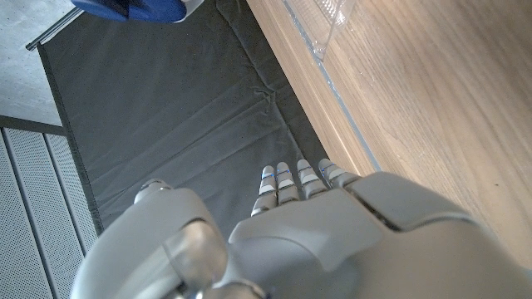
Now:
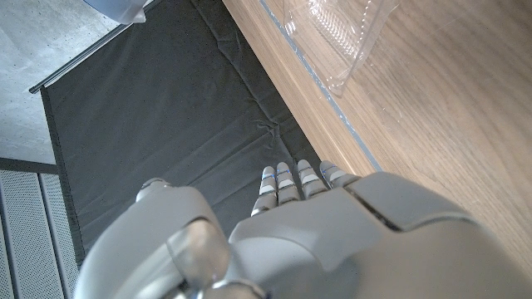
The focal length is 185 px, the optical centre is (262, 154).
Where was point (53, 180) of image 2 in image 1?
[58, 139]
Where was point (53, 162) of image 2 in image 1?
[57, 122]
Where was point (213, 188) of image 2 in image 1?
[211, 151]
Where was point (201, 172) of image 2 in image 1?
[200, 135]
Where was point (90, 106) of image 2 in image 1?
[89, 66]
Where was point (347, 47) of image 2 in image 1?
[332, 11]
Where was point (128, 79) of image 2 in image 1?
[125, 38]
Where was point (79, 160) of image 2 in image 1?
[83, 120]
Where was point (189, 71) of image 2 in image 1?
[187, 32]
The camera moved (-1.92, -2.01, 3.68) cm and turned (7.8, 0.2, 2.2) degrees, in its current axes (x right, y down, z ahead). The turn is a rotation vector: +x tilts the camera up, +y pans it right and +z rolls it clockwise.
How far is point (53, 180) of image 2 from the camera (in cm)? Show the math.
Match in image 1: (58, 139)
Lens distortion: small
With the camera's turn undone = (58, 139) rotated by (-7.8, -0.2, -2.2) degrees = (56, 172)
Parallax in y = 172 - 180 = -8 px, too small to triangulate
Estimated depth: about 131.8 cm
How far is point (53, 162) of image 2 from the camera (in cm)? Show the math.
Match in image 1: (57, 122)
Lens distortion: small
With the camera's turn undone = (57, 122) rotated by (-7.8, -0.2, -2.2) degrees = (57, 155)
Parallax in y = 155 - 162 = -7 px, too small to triangulate
Estimated depth: about 135.0 cm
